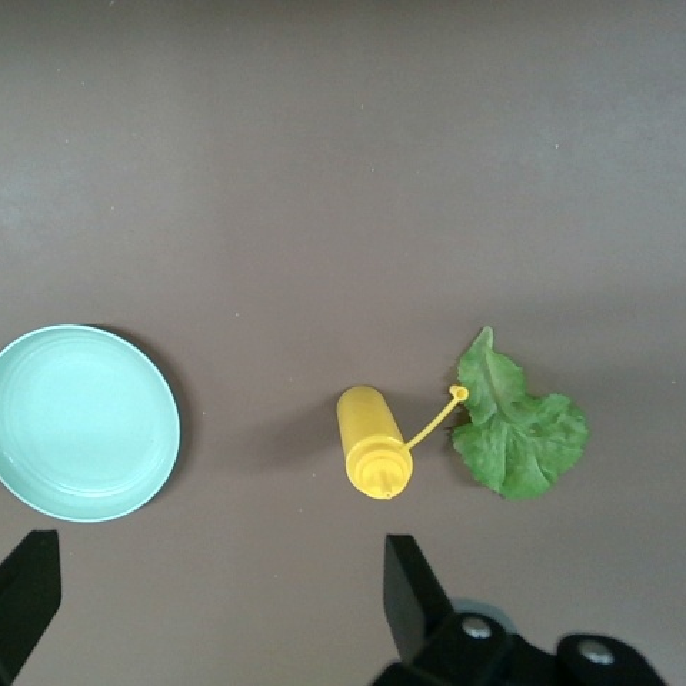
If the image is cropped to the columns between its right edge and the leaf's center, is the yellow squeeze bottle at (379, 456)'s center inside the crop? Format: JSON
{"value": "no"}
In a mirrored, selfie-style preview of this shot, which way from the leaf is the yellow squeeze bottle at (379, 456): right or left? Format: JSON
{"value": "right"}
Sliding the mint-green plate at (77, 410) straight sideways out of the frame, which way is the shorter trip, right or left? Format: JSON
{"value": "left"}
